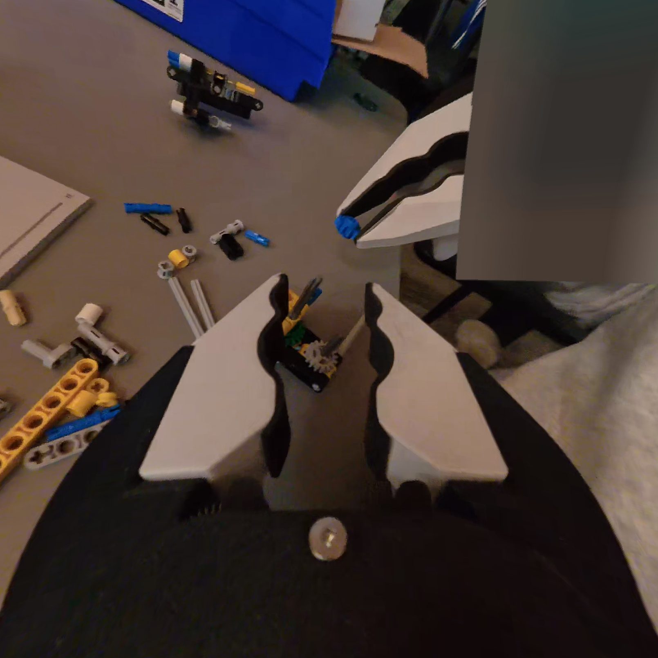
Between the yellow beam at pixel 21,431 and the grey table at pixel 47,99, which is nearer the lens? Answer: The yellow beam.
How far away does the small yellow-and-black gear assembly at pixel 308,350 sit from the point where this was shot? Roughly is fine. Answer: 173 mm.
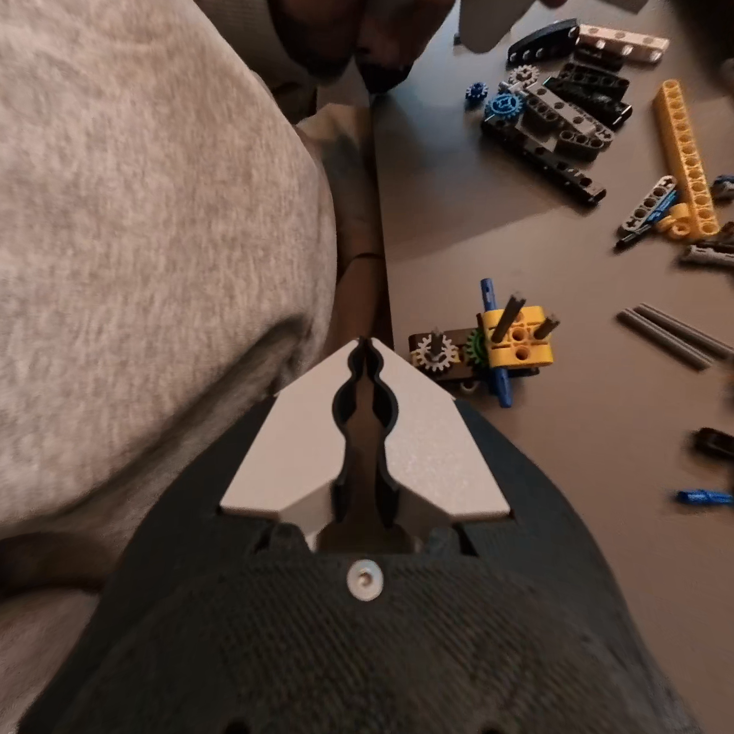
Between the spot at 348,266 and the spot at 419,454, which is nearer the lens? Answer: The spot at 419,454.
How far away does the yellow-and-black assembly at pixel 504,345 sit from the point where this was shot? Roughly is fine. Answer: 124 mm.
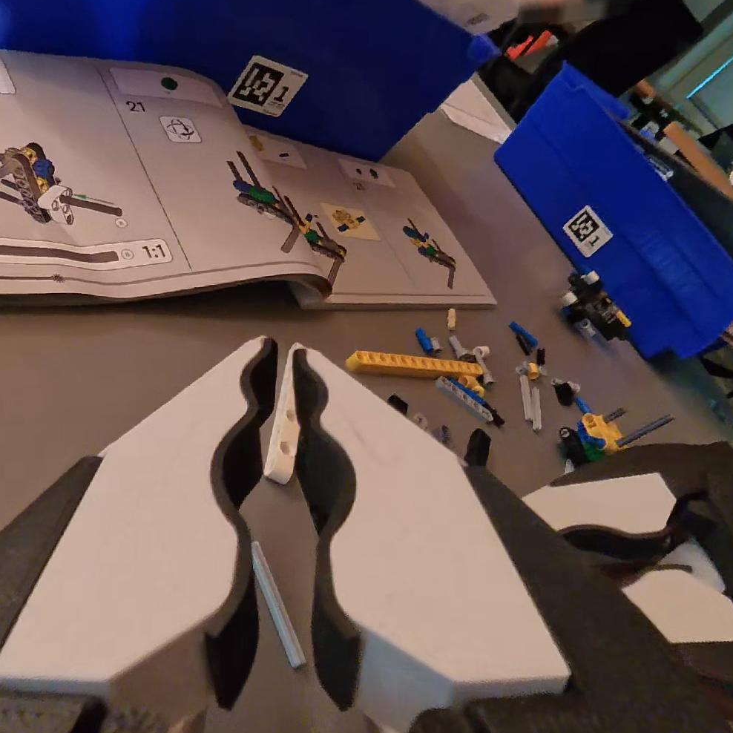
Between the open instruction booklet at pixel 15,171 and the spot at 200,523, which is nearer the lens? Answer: The spot at 200,523.
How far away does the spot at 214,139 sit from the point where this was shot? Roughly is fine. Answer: 275 mm.
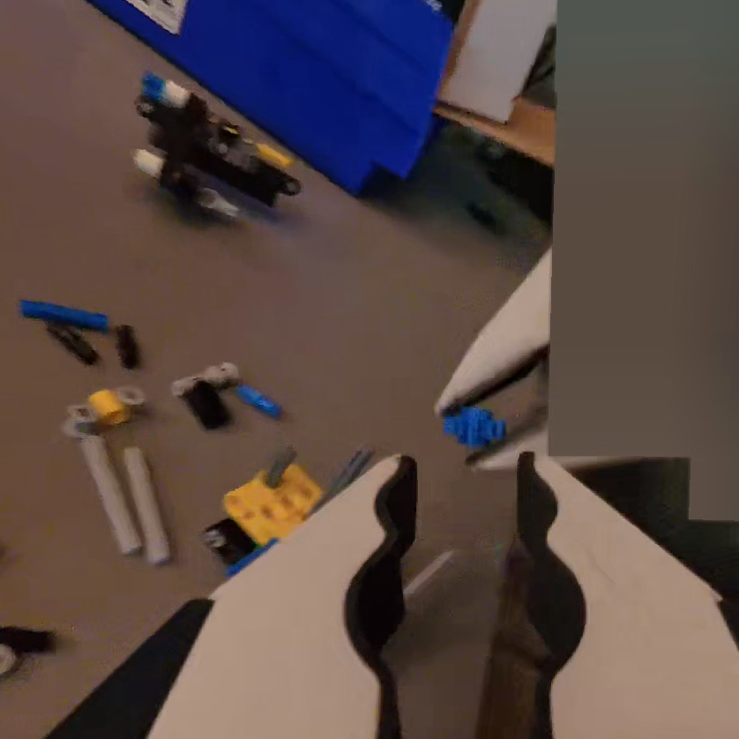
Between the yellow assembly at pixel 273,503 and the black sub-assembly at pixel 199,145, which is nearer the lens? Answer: The yellow assembly.
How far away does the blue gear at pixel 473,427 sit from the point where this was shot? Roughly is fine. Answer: 156 mm.
